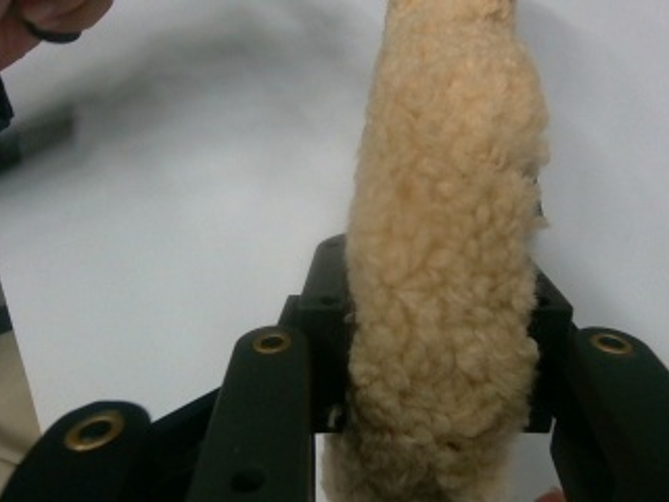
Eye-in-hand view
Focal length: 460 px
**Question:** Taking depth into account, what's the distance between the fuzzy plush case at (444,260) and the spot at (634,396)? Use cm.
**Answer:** ~3.2 cm

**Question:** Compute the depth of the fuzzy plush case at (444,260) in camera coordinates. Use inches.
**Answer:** ~2.8 in

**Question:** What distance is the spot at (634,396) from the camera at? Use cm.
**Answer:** ~5.9 cm

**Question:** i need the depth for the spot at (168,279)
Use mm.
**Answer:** ~215 mm

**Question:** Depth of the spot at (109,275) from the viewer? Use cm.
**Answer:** ~22.1 cm

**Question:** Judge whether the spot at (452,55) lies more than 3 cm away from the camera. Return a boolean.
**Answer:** true

